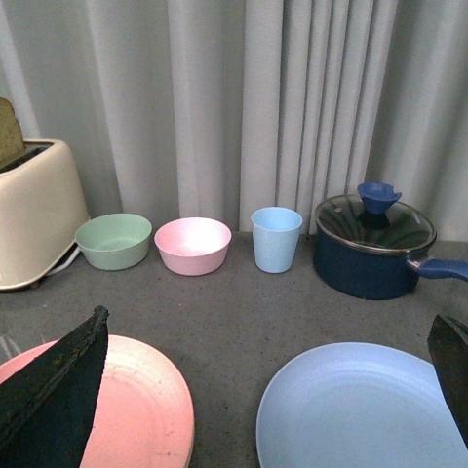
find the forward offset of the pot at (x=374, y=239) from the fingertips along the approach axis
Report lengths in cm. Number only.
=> 36.7
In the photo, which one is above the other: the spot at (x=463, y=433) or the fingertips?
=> the fingertips
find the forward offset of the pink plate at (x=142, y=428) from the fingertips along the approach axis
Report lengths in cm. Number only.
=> 14.6
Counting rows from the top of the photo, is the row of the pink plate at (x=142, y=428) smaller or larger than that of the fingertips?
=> larger
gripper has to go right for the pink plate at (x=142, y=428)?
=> no
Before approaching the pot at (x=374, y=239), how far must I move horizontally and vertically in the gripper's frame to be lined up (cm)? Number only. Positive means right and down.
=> [+17.7, +18.7]
